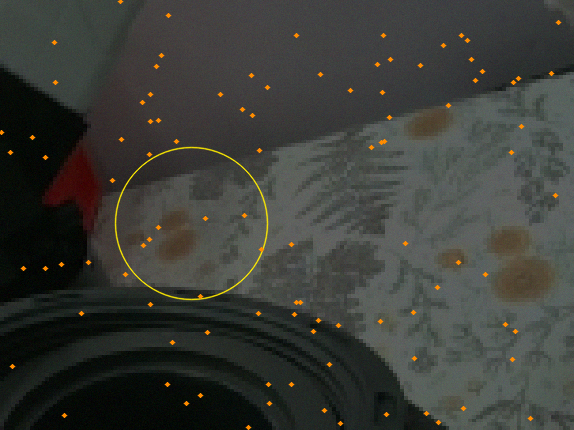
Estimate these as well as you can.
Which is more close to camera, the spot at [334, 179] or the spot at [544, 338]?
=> spot at [544, 338]
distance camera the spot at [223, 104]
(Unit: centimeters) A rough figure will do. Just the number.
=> 86
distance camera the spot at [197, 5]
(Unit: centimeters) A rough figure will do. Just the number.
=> 79
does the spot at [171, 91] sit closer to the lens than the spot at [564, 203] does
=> no
